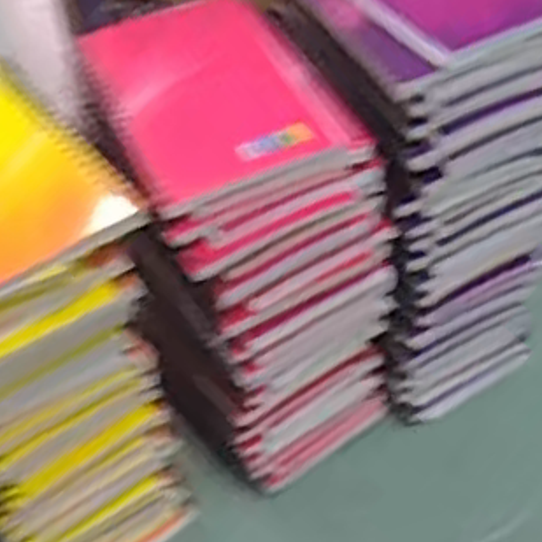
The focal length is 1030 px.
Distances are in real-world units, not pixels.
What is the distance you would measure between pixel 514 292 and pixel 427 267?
0.259 ft

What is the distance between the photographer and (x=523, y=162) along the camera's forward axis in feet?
1.643

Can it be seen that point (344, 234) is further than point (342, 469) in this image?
No

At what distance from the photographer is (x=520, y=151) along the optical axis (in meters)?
0.494

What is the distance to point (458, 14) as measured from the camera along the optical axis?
1.703ft

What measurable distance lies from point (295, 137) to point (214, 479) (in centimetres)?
21.9

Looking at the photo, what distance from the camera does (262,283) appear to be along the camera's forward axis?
462 millimetres

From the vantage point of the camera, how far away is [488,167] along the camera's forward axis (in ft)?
1.621

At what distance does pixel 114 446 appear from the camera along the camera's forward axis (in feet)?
1.652

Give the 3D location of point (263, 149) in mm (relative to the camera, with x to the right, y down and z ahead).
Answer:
(-2, -49, 435)

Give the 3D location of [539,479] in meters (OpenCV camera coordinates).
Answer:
(0.151, 0.117, 0.564)

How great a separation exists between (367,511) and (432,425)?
0.068 m

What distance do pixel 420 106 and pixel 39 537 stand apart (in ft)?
0.885

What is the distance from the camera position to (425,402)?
1.958 ft

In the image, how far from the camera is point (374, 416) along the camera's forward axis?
587mm

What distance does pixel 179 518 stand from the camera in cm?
55.2

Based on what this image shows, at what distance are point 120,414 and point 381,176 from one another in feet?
0.548

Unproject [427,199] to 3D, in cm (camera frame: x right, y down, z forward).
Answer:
(7.5, -3.4, 49.6)

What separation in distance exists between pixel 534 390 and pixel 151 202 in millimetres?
284
